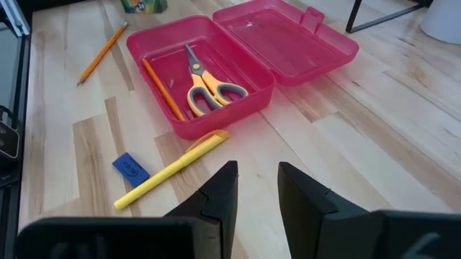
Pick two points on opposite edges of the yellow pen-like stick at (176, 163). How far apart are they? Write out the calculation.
Physical size ~ 13.5 cm
Opposite edges: (114, 206), (225, 131)
Size in the image = sqrt((225 - 114)**2 + (206 - 131)**2) = 134 px
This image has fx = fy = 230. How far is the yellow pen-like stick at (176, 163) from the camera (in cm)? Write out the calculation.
Depth = focal length * physical size / size in the image = 230 * 13.5 / 134 = 23.2 cm
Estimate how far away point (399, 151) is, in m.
0.26
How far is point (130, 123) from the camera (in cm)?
29.7
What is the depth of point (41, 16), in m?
0.52
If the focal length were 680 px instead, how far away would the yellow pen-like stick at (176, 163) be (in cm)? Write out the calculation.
Depth = focal length * physical size / size in the image = 680 * 13.5 / 134 = 68.5 cm
